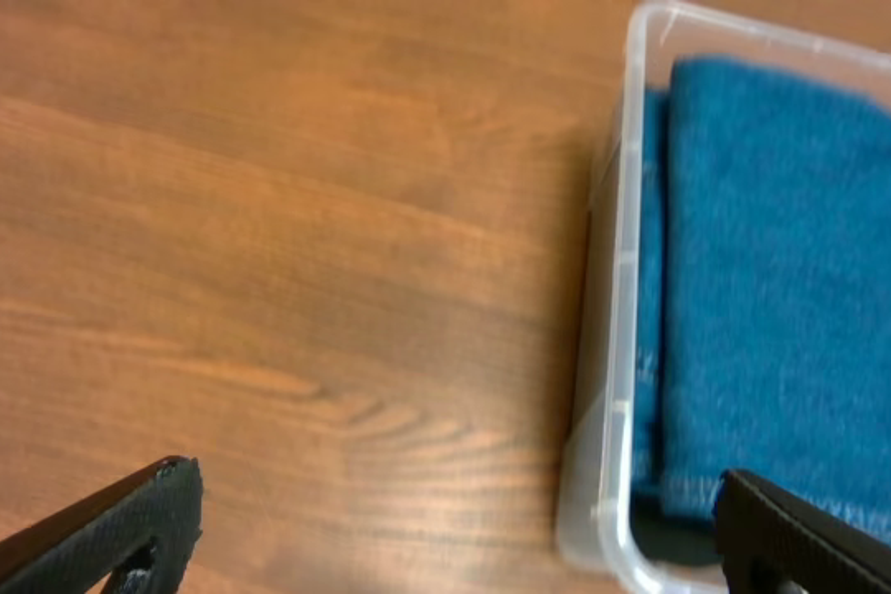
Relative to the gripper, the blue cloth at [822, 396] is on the right.
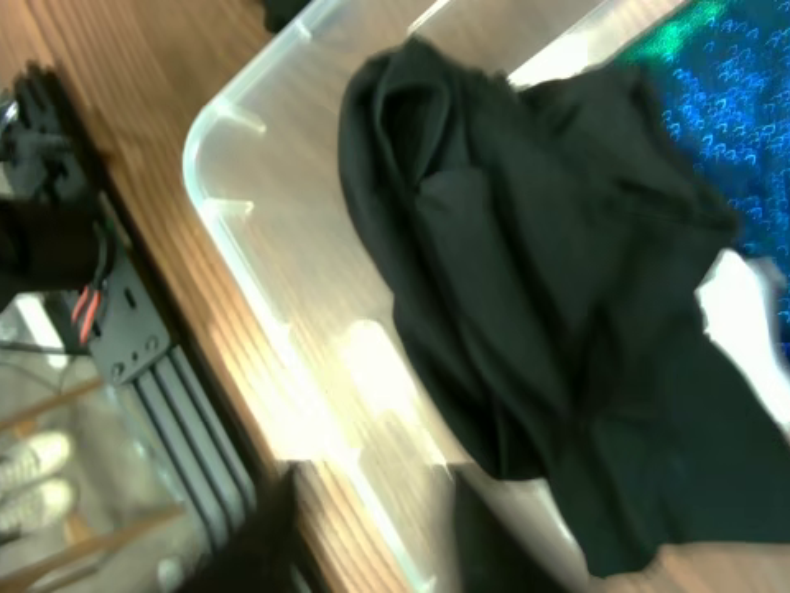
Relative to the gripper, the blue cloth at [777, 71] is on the right.
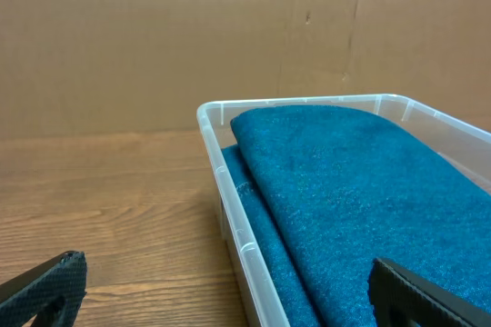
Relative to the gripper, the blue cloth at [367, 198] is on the right.
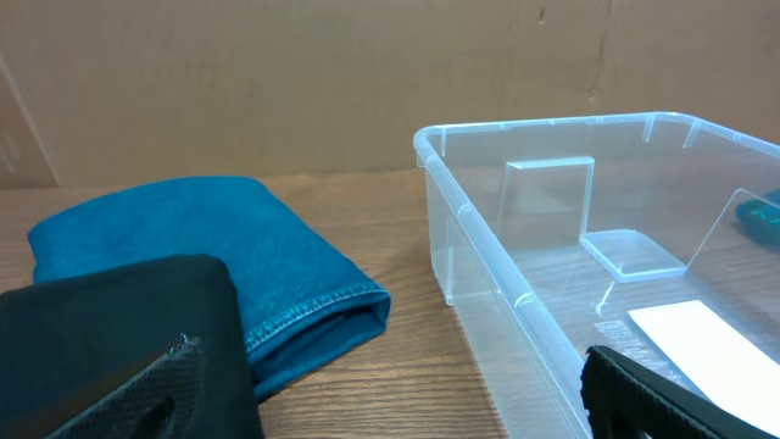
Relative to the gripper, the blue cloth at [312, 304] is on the left.
